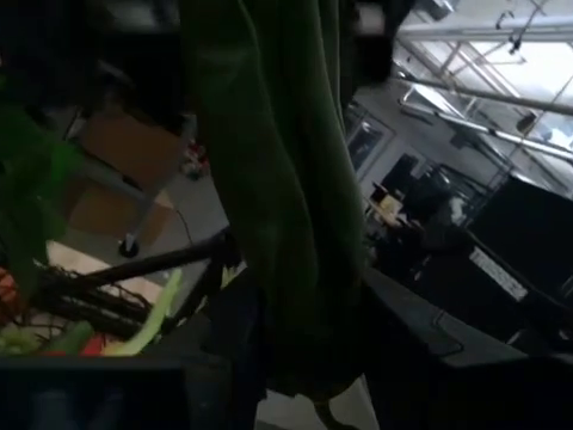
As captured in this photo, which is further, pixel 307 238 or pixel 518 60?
pixel 518 60

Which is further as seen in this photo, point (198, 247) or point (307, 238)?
point (198, 247)

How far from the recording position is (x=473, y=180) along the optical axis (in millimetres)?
4754

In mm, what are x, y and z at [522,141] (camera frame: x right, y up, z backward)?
(2683, 836, -4427)

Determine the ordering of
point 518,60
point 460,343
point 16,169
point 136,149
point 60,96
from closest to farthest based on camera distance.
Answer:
point 460,343 < point 60,96 < point 16,169 < point 136,149 < point 518,60

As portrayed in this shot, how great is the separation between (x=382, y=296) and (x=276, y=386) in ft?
0.112

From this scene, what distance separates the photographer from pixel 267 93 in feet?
0.247

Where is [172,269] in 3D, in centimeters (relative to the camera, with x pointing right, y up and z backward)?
(-18.3, -8.7, -61.6)

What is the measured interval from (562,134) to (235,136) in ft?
16.817

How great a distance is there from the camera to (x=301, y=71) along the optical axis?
74 millimetres

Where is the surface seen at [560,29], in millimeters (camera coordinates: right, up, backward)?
(2206, 1496, -3140)

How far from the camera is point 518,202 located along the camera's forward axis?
2381mm

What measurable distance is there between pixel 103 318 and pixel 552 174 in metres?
4.990

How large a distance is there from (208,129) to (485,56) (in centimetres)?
503.1

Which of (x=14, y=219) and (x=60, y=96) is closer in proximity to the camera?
(x=60, y=96)

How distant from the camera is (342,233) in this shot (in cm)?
8.3

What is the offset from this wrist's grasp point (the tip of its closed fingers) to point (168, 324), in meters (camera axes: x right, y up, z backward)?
(-0.211, -0.168, -0.551)

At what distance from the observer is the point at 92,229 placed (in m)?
2.310

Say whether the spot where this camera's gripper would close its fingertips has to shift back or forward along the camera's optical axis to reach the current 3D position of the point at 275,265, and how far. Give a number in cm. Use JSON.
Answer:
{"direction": "back", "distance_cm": 2.6}

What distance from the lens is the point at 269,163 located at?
77 millimetres

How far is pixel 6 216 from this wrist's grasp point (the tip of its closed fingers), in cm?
14.5

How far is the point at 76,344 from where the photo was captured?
51.2cm

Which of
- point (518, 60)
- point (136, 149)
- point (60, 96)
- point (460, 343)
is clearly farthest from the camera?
point (518, 60)

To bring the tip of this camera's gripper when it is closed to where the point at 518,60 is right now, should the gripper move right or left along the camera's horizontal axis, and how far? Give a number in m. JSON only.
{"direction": "right", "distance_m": 2.329}

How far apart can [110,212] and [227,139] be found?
248.2 cm

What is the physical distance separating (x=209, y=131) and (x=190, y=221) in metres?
3.480

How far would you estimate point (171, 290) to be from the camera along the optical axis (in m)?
0.571
